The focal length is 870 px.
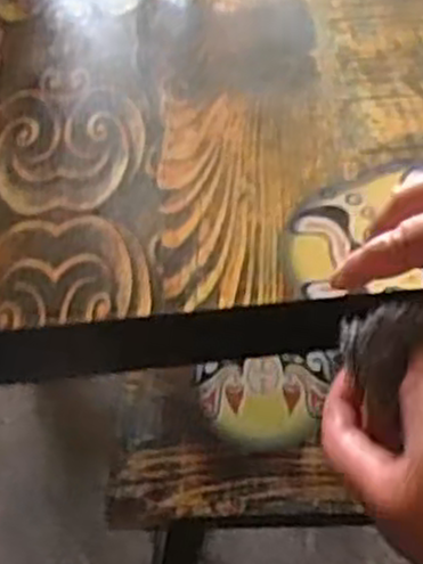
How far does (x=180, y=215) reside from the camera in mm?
456

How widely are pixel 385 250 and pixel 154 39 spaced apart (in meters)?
0.27

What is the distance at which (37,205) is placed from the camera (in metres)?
0.46

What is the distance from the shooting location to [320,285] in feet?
1.39

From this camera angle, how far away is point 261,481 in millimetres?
683

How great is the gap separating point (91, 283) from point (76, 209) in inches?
1.95

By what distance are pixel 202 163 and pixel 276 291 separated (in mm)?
97

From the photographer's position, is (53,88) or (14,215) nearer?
(14,215)

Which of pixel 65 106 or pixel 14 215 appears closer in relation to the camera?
pixel 14 215

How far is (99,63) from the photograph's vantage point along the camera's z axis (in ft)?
1.76

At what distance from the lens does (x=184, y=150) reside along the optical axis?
0.48 metres

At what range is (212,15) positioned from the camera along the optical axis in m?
0.57

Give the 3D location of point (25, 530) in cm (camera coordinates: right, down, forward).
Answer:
(-22.3, 29.6, 113.8)

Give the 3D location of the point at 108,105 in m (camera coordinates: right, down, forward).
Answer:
(-0.061, -0.105, 0.509)

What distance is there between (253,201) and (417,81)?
0.14 m

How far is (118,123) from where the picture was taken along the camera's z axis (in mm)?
499

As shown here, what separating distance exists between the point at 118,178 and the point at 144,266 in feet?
0.21

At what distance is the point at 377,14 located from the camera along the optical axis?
557 mm

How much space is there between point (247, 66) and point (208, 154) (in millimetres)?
83

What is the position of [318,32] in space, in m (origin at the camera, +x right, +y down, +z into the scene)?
(0.070, -0.164, 0.550)
